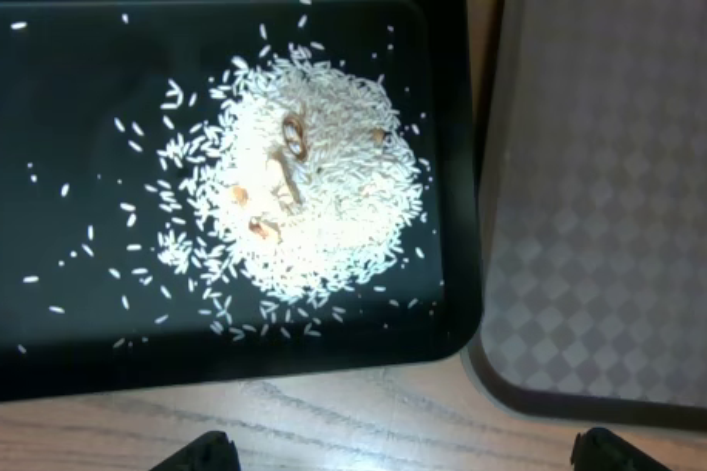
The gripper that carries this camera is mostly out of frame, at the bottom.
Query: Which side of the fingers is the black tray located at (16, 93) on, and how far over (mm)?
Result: 183 millimetres to the left.
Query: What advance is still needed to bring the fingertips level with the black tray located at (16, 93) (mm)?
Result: Around 179 millimetres.
